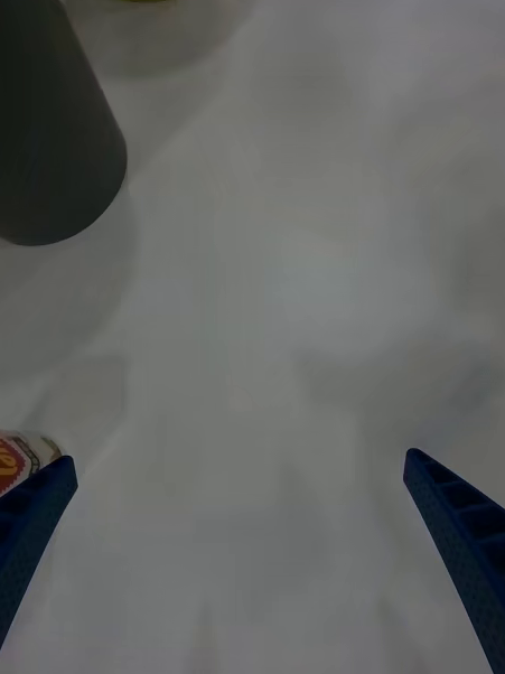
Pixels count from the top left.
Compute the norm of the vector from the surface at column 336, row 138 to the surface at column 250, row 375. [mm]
215
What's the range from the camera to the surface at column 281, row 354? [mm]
333
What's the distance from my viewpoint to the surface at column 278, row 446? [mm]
316
